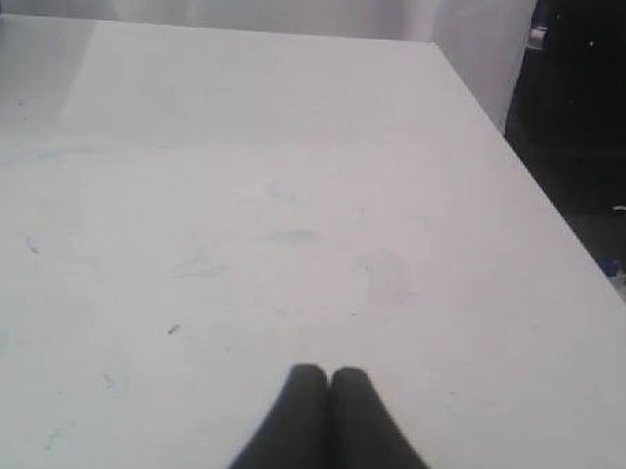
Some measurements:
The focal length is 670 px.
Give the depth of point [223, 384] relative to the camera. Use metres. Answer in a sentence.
Seen from the camera, point [223, 384] lies at a depth of 0.319 m.

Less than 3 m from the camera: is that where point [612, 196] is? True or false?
true

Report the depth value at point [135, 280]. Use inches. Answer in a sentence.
The camera sees point [135, 280] at a depth of 14.7 in.

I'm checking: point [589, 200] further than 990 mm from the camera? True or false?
true

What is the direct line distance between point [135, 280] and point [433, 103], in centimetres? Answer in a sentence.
The vector from point [135, 280] to point [433, 103] has a length of 33.5 cm.

